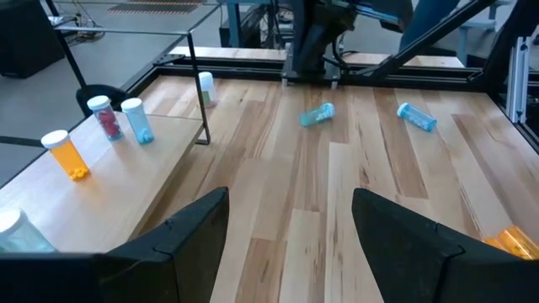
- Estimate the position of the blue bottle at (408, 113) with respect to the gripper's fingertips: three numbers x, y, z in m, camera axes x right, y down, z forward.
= [0.233, -0.091, 0.370]
